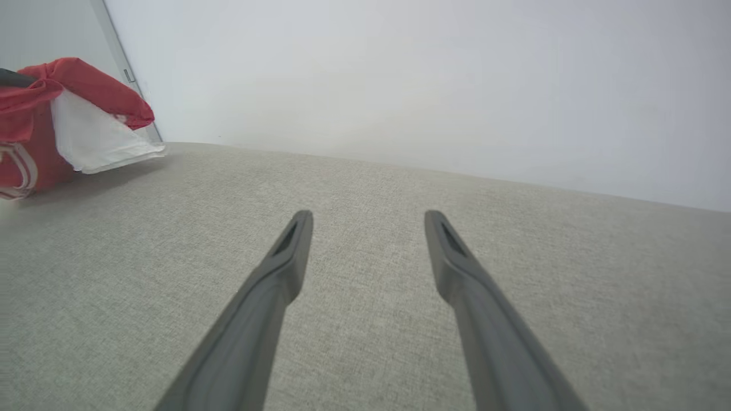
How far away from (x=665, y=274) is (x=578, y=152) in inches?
12.54

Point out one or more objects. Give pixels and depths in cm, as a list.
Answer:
- garment [68, 120]: 31.3 cm
- pale wall [400, 75]: 50.4 cm

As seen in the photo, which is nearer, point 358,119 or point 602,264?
point 602,264

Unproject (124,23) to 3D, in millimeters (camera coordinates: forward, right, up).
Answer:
(693, -630, 472)

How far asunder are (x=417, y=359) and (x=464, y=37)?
1.543ft

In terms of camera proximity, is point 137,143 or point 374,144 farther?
point 374,144

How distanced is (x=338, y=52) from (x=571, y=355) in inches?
21.78

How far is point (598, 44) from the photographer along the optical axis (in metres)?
0.380

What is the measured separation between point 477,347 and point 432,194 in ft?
0.844

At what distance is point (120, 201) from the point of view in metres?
0.321

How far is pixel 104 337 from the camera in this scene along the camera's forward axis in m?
0.176

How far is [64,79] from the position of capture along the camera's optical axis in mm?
299

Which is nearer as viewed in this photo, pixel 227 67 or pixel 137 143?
pixel 137 143

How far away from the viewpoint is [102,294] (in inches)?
8.04

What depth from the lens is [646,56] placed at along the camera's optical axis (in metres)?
0.365

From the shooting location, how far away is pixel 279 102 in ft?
2.072

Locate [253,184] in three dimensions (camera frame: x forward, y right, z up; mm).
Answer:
(343, -136, 23)

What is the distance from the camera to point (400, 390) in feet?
0.468
